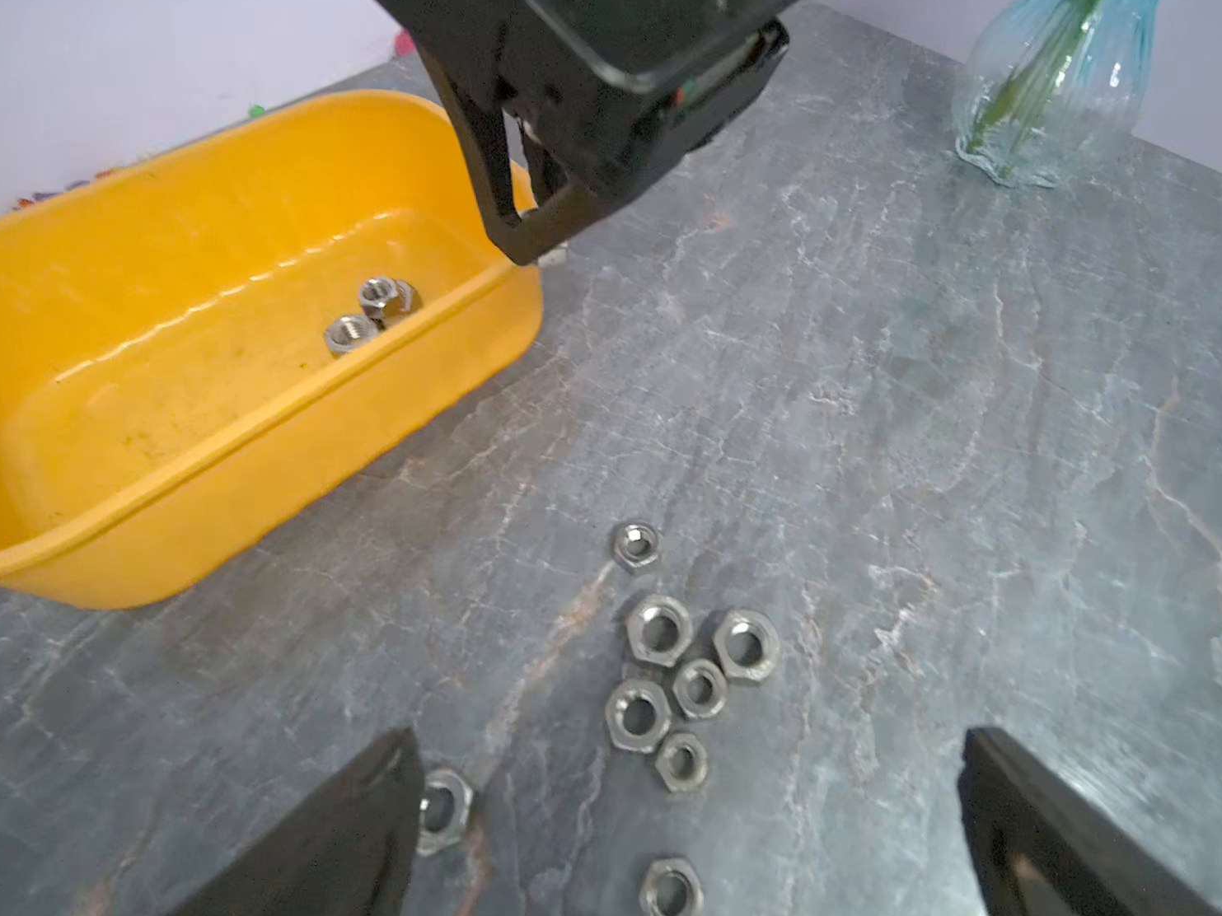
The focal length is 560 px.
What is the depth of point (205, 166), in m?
0.263
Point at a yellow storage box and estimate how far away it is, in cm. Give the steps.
Pixel: (124, 406)
Edges: (113, 175), (256, 540)
Size in the image = √((256 - 113)² + (540 - 175)²) = 392 px
Physical size ≈ 17.0 cm
Distance from the camera = focal length · physical size / size in the image = 560 · 17.0 / 392 = 24.3 cm
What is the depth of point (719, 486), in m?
0.256
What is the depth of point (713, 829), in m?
0.188
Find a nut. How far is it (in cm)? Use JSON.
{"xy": [635, 691], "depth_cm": 20.0}
